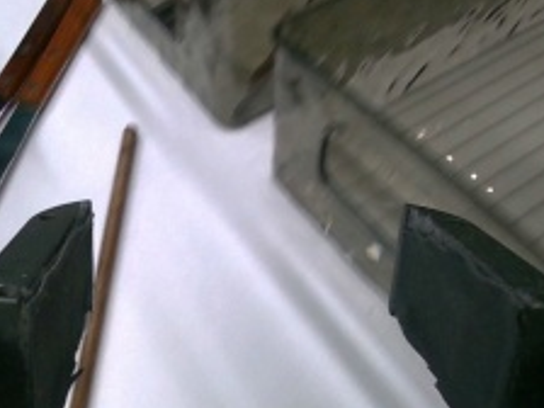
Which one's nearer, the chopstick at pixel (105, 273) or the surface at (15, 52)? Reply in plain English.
The chopstick at pixel (105, 273) is closer to the camera.
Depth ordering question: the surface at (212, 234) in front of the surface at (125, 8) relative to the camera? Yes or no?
Yes.
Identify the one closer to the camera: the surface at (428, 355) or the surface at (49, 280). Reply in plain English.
the surface at (49, 280)
